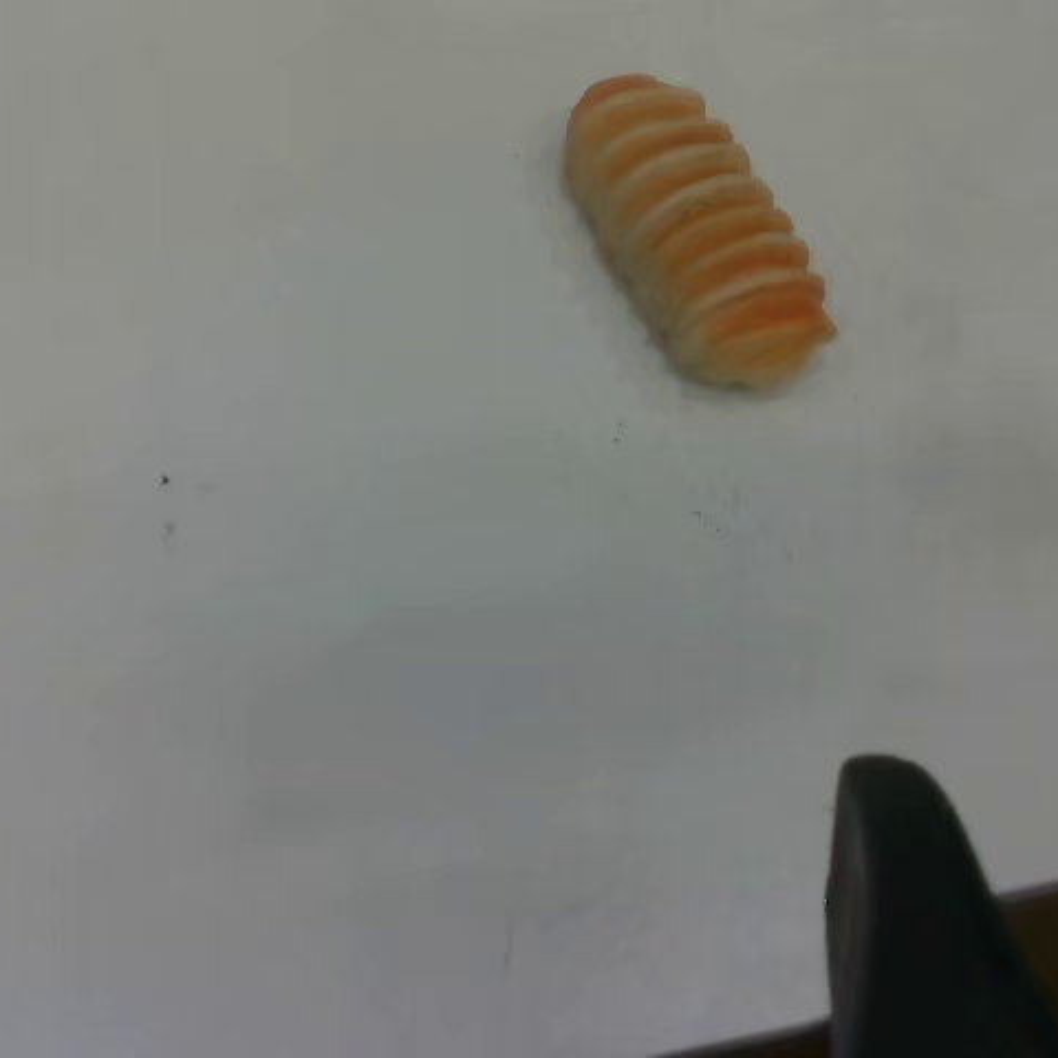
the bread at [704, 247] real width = 62mm.
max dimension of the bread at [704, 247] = 137mm.
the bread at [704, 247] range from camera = 491mm.
